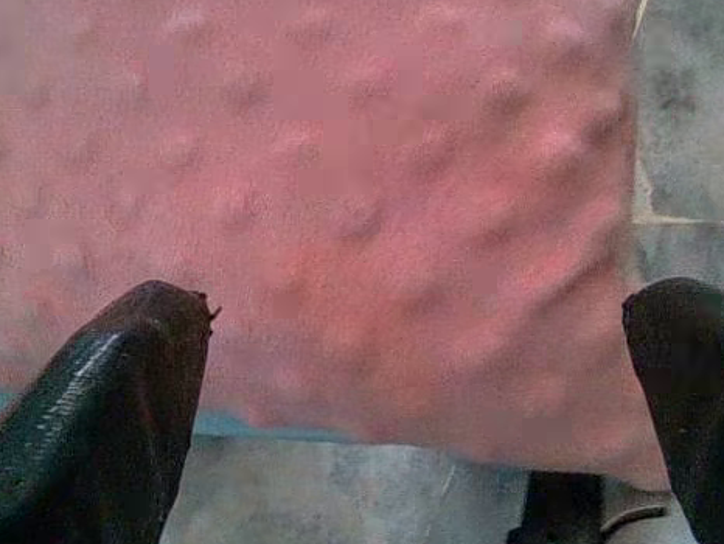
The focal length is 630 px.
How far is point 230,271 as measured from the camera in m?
0.139

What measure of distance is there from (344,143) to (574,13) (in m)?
0.058

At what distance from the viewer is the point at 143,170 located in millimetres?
145

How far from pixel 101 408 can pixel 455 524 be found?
503mm

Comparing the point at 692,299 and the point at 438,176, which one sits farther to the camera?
the point at 438,176

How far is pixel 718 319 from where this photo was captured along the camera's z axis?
0.261ft

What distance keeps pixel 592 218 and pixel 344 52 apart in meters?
0.064

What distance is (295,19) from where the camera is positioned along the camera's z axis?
5.31 inches

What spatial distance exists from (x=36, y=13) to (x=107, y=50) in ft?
0.074

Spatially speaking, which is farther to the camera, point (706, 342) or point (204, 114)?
point (204, 114)

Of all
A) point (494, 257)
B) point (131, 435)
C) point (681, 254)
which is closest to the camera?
point (131, 435)

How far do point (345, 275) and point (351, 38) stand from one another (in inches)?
1.99

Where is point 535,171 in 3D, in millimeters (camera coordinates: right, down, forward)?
(36, -21, 130)

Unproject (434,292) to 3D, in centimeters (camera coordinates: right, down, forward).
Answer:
(1.5, 0.4, 13.1)

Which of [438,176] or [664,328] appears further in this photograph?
[438,176]

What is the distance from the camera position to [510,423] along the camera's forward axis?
13.7cm

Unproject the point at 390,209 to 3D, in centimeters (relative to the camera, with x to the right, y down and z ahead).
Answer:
(0.6, -1.3, 13.2)

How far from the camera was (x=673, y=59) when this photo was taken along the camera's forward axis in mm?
500

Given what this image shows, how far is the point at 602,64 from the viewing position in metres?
0.137

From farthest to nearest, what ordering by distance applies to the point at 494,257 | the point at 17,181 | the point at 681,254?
the point at 681,254
the point at 17,181
the point at 494,257

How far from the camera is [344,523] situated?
0.546 metres

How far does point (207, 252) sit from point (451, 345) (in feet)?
0.188

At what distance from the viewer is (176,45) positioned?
0.141 metres
